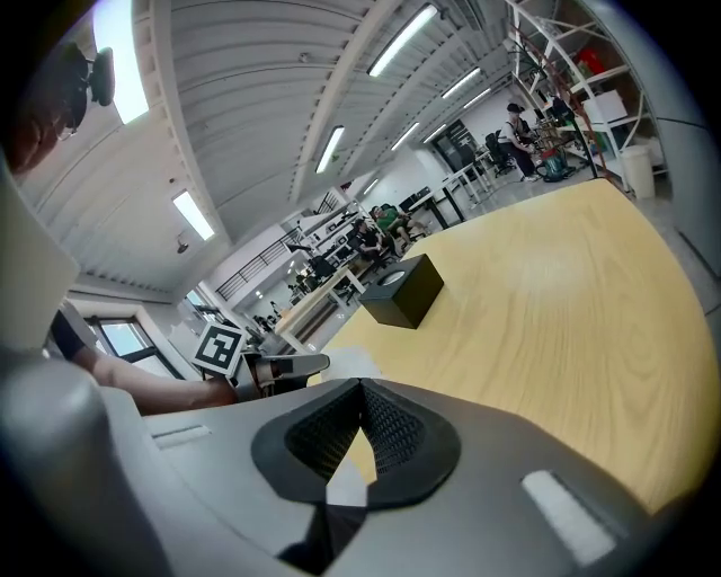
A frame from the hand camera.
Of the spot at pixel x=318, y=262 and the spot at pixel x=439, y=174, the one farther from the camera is the spot at pixel x=439, y=174.
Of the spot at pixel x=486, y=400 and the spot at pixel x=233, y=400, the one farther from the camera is the spot at pixel x=233, y=400.
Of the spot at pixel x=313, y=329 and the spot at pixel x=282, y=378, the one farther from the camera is the spot at pixel x=313, y=329.
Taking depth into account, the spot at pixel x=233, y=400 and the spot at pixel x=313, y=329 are 3.69 m apart.
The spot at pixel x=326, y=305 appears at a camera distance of 4.25 m.
